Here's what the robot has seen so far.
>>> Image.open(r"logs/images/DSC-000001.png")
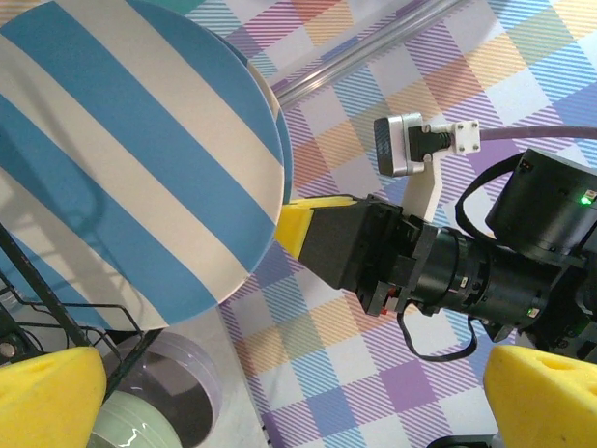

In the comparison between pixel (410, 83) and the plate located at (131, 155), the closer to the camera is the plate located at (131, 155).
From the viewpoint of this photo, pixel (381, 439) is 788 millimeters away.
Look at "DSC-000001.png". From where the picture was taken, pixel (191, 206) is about 240 millimeters away.
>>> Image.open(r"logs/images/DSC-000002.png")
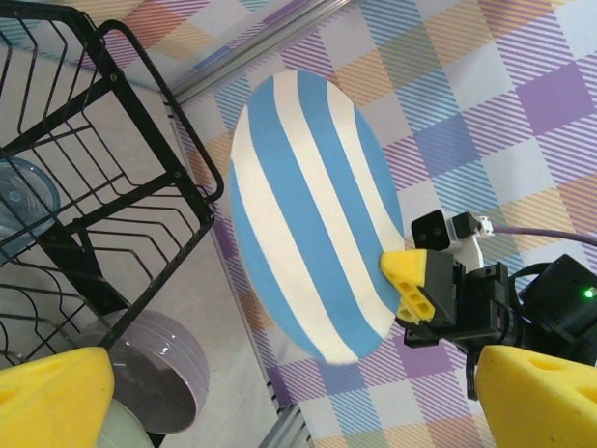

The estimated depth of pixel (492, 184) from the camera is 659 millimeters.
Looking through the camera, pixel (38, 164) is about 483 millimeters away.
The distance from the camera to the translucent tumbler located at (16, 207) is 284 millimeters.
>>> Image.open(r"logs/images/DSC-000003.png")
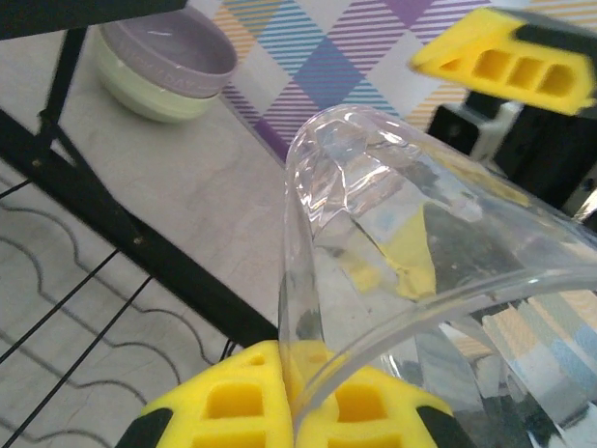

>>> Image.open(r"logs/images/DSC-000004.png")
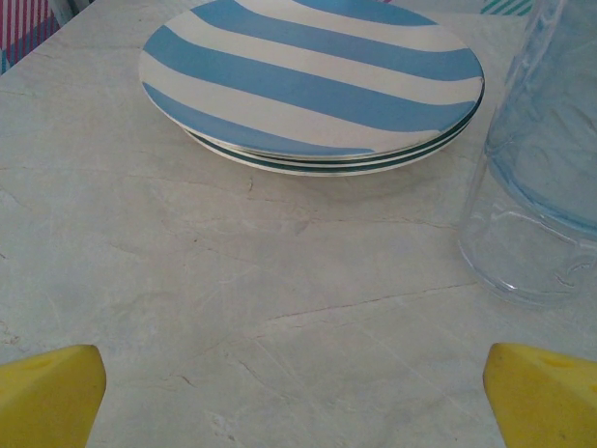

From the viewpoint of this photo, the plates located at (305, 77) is 223 millimeters away.
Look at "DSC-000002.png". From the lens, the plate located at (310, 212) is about 243 millimeters away.
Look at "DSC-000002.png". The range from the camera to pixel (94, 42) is 302 millimeters.
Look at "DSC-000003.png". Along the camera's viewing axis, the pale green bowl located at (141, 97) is 411 millimeters out.
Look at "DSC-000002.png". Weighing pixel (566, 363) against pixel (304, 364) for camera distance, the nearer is pixel (566, 363).
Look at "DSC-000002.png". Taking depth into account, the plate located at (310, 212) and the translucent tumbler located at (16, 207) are 228 millimeters apart.
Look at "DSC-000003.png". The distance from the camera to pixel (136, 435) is 56 millimeters.
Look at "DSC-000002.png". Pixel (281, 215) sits 220 millimeters from the camera.
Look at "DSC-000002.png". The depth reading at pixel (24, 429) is 64 millimeters.
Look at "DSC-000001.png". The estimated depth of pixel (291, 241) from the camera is 249 millimeters.
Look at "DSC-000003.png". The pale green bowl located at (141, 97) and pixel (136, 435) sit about 422 millimeters from each other.
